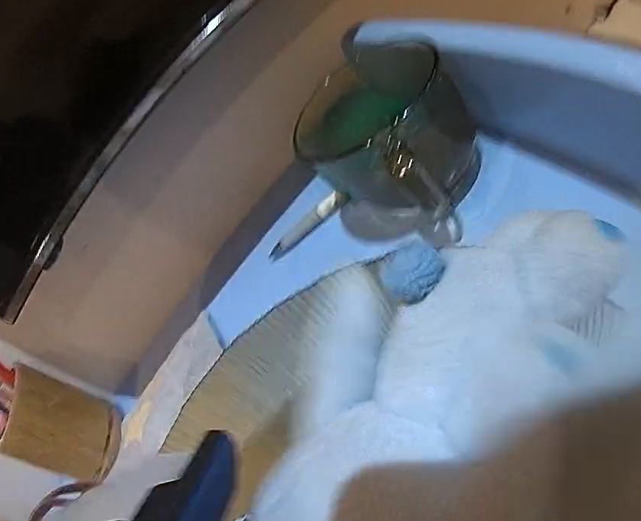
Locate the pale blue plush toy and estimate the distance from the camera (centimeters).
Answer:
(436, 386), 13.9 centimeters

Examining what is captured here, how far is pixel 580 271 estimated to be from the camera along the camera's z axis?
129 millimetres

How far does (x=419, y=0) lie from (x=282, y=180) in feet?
0.778

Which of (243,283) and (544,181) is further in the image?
(243,283)

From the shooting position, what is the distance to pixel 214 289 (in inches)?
16.84

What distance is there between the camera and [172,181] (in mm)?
414

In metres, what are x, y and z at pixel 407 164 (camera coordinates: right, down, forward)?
(0.046, -0.052, 0.247)

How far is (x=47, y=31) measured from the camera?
0.234 metres

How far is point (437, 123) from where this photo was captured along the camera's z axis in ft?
0.809

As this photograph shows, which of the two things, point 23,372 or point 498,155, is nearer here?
point 498,155

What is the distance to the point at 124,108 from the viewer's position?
0.278m

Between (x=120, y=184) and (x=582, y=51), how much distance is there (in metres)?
0.367

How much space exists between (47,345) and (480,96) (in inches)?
17.48

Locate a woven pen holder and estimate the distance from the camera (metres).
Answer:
[55,424], 0.370 metres

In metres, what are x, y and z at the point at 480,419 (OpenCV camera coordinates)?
(0.046, 0.046, 0.126)

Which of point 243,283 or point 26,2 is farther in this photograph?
point 243,283

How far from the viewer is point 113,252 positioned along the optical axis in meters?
0.417

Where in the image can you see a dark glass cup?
(383,133)

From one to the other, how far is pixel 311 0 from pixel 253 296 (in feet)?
0.895

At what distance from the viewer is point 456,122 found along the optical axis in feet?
0.849
